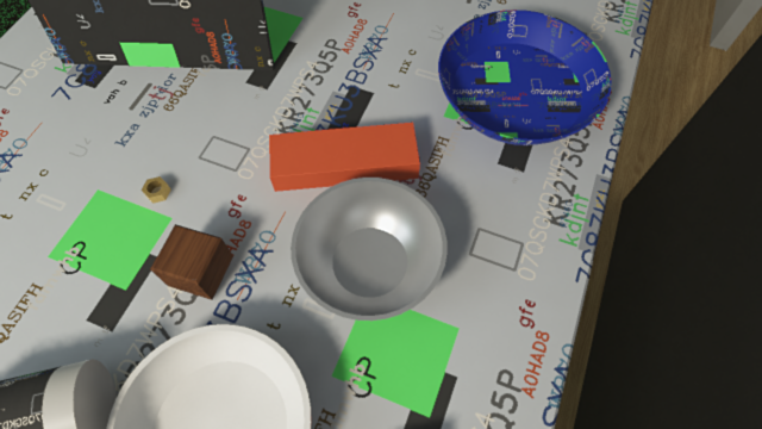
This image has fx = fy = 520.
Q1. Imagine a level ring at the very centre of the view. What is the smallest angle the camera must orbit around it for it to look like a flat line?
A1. approx. 63°

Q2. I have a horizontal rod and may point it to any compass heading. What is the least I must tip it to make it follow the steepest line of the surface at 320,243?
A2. approx. 47°

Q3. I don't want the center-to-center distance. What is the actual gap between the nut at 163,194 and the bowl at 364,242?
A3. approx. 11.0 centimeters

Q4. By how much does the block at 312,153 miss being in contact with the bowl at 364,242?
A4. approx. 1.7 centimeters

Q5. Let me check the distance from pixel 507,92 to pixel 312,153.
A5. approx. 16.4 centimeters

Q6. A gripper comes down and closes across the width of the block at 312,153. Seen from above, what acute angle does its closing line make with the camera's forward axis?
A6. approx. 6°

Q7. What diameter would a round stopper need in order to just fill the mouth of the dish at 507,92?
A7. approx. 12.7 centimeters

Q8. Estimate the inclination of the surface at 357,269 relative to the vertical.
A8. approx. 90°

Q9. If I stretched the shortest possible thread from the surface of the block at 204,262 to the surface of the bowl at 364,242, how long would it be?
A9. approx. 4.5 centimeters

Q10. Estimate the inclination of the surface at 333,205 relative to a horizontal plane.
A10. approx. 62°

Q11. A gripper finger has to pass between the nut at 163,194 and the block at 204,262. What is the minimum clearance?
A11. approx. 4.2 centimeters

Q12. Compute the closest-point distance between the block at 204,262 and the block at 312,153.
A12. approx. 5.6 centimeters

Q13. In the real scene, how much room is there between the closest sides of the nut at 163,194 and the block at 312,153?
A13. approx. 7.6 centimeters

